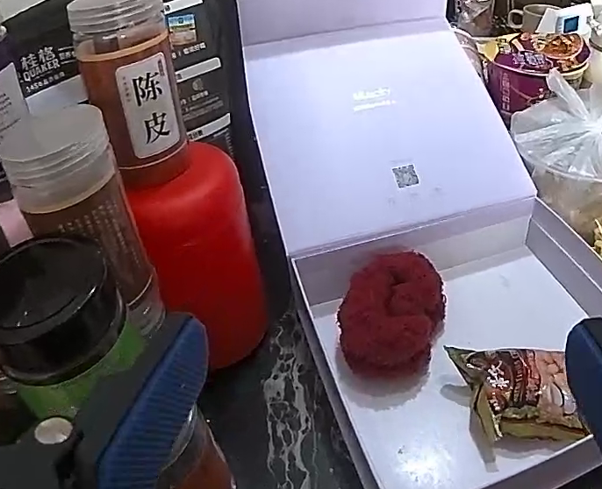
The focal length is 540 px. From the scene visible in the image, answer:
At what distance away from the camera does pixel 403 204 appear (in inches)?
16.82

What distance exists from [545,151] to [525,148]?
0.065 feet

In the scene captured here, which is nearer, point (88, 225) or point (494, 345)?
point (88, 225)

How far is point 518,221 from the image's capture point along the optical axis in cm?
44.6

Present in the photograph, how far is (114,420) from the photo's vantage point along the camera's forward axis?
85 mm

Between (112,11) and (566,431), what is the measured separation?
1.207 ft

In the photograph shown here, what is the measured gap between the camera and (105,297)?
22.0 centimetres

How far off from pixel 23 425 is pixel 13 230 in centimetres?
10.8

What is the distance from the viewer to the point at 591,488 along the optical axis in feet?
0.938

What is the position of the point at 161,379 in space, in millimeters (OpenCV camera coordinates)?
(-27, 26, 99)

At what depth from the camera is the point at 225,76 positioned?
0.421 m

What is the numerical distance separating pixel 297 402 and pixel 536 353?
0.558 feet

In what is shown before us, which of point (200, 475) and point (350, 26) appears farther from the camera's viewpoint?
point (350, 26)

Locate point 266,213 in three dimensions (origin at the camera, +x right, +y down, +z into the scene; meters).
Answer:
(-0.033, -0.029, 0.517)

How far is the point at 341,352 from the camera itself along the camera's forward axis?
1.331 feet

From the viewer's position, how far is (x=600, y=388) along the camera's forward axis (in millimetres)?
90

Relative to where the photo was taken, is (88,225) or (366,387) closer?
(88,225)

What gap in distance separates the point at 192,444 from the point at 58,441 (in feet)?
0.642

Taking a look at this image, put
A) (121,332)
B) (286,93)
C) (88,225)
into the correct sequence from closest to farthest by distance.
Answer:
(121,332) → (88,225) → (286,93)

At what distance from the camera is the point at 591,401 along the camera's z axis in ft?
0.305

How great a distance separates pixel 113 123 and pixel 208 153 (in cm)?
7.8

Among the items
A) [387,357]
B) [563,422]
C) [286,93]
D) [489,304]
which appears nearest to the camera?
[563,422]

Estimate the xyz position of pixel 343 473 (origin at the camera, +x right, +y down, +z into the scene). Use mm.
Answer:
(23, 151, 331)
